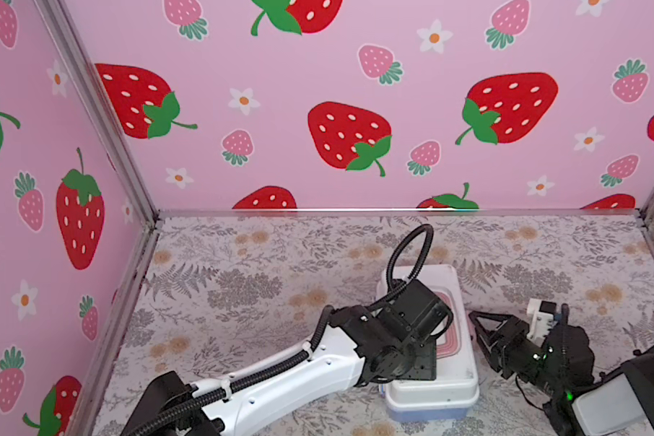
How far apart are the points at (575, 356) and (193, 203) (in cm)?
91.8
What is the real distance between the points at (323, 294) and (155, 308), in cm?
34.3
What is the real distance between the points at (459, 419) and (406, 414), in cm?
9.3
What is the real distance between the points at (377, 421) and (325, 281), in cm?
32.9
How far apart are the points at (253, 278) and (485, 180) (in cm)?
56.9
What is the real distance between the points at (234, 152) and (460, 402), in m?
0.71
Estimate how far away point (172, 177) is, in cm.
120.1
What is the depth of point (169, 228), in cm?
121.9
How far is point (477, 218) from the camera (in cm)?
124.0
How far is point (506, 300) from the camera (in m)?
1.08
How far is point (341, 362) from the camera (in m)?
0.56
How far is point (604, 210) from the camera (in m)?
1.28
